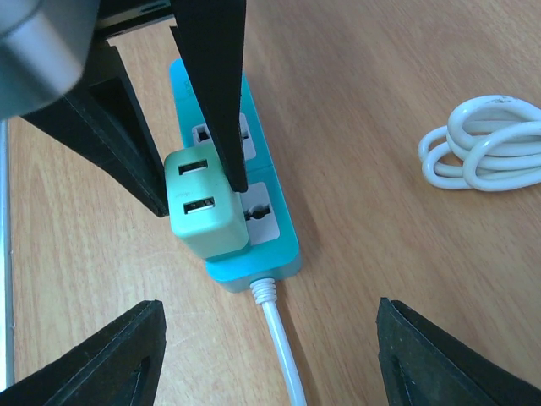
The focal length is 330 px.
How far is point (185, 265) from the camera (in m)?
0.200
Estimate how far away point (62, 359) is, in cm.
6.0
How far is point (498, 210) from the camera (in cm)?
19.2
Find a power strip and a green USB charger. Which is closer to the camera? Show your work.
Power strip: pixel (271, 255), depth ~ 16.6 cm
Green USB charger: pixel (205, 209), depth ~ 13.2 cm
Compare the depths: 13.2 < 16.6
Closer: green USB charger
